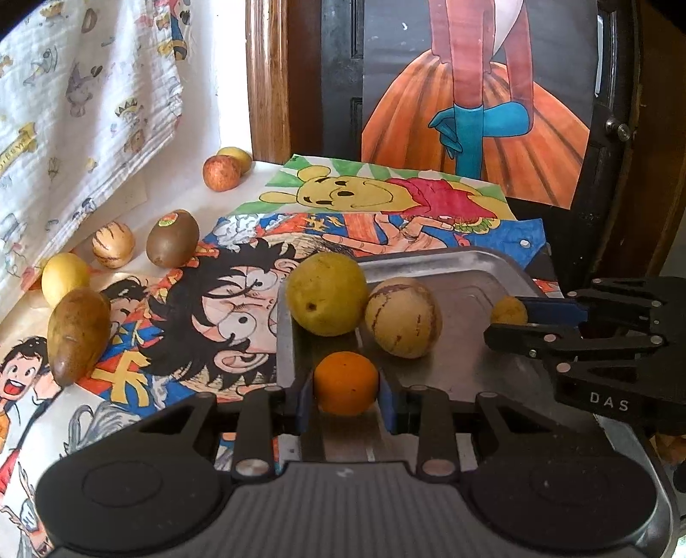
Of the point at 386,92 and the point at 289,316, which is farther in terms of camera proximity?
the point at 386,92

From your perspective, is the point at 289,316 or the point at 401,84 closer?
the point at 289,316

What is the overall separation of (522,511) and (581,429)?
15.4cm

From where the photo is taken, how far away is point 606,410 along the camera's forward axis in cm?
9.5

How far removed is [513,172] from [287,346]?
751 millimetres

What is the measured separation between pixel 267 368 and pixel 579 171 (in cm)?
88.4

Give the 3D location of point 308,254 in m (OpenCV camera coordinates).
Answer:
(-0.035, -0.041, 0.302)

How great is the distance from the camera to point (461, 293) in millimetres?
245

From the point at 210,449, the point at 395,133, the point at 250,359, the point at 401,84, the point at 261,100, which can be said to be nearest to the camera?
the point at 210,449

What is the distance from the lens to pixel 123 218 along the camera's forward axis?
13.43 inches

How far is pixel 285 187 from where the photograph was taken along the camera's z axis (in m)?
0.456

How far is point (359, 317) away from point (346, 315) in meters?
0.010

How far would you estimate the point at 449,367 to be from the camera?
190 mm

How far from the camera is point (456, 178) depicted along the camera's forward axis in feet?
1.614

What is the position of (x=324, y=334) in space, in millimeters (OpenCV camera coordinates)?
(-13, 23, 194)

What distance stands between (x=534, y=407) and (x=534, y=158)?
0.731 m

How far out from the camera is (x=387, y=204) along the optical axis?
40.4 centimetres

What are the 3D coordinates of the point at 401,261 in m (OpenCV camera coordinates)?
(0.048, -0.031, 0.267)

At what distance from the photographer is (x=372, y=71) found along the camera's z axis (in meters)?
0.587

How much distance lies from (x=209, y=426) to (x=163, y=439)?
17mm

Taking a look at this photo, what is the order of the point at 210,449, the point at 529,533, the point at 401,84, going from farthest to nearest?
the point at 401,84 → the point at 210,449 → the point at 529,533

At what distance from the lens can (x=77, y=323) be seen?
15.8cm

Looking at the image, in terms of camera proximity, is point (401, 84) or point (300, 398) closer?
point (300, 398)
